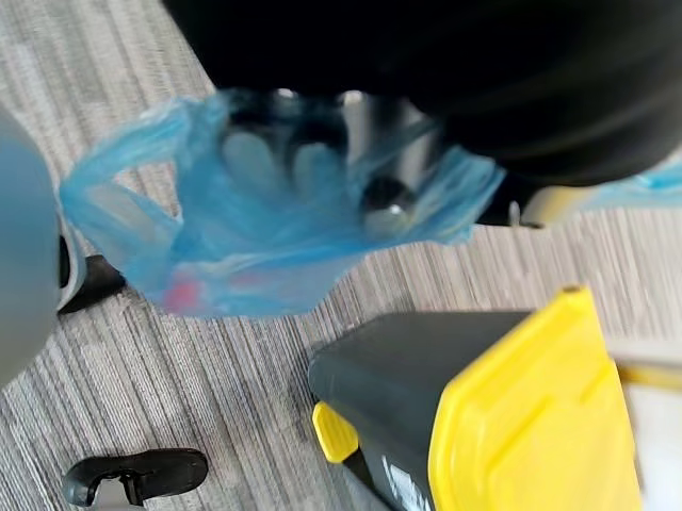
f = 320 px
Prompt: Tell me the distance from the camera to point column 101, row 334.
1) 9.6 inches 2) 19.5 inches
Response: 2)

Prompt: Find the distance between point column 459, row 422 and point column 101, row 334.
1) 20.6 inches 2) 46.6 inches 3) 31.0 inches
Response: 1)

Prompt: Between point column 496, row 186 and point column 459, row 422, what's closest to the camera?
1) point column 459, row 422 2) point column 496, row 186
Response: 2)

Prompt: How far is point column 568, row 149 to point column 319, row 428?
1) 25.9 inches 2) 41.1 inches
Response: 1)

Prompt: Point column 25, row 377 is how far from the camera?
1) 36.0 inches 2) 25.2 inches 3) 17.6 inches 4) 51.5 inches
Response: 3)

